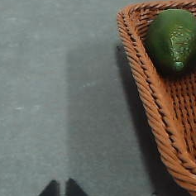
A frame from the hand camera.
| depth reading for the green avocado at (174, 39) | 36 cm |
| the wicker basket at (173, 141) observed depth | 23 cm |
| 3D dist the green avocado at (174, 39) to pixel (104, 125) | 11 cm |
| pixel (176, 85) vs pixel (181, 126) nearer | pixel (181, 126) |
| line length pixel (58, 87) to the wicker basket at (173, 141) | 19 cm |
